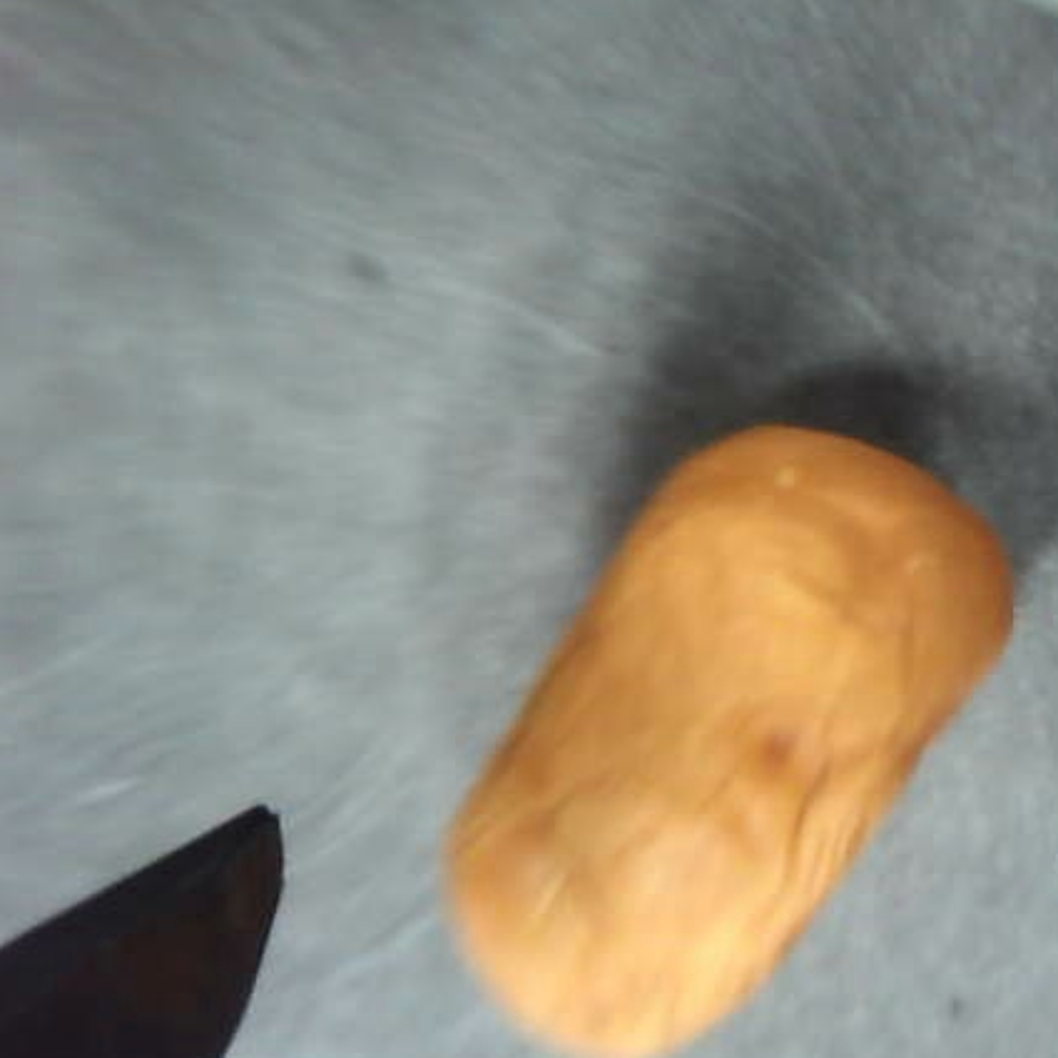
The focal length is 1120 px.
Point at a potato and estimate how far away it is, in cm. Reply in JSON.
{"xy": [800, 606], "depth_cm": 12.5}
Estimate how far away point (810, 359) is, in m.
0.162
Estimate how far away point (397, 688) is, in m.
0.180
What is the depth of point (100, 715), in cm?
18.8
